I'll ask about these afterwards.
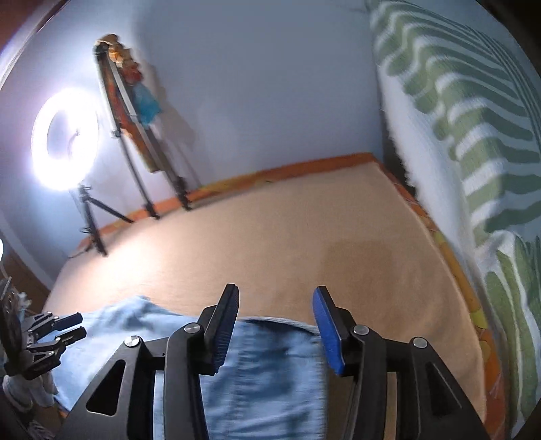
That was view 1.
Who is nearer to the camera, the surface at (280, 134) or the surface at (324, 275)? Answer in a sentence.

Of the surface at (280, 134) and the surface at (324, 275), the camera is closer to the surface at (324, 275).

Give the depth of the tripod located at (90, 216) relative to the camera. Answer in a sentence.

From the lens, the tripod located at (90, 216) is about 40.7 cm away.

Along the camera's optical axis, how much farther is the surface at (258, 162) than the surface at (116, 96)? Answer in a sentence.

The surface at (258, 162) is farther from the camera than the surface at (116, 96) by 21.2 cm.

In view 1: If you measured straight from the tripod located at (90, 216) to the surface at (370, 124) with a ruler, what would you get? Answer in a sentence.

Going straight from the tripod located at (90, 216) to the surface at (370, 124) covers 75.1 cm.

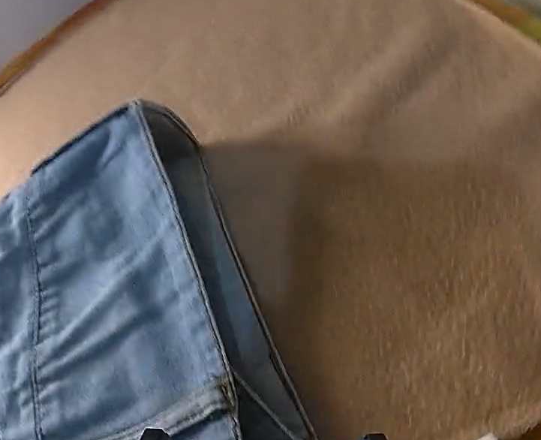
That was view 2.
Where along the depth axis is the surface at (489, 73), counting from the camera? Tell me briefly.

The surface at (489, 73) is at a depth of 20.0 cm.

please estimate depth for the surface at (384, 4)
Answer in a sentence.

The z-distance from the camera to the surface at (384, 4) is 26.9 cm.

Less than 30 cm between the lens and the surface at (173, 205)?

yes

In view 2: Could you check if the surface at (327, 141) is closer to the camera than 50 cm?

yes

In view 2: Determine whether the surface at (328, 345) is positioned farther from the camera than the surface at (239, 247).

no

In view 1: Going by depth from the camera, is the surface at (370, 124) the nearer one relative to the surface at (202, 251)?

no

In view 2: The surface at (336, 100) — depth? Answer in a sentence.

Relative to the camera, the surface at (336, 100) sits at a depth of 23.4 cm.

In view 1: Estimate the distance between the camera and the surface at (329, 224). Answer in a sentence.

The distance between the camera and the surface at (329, 224) comes out to 30.5 cm.

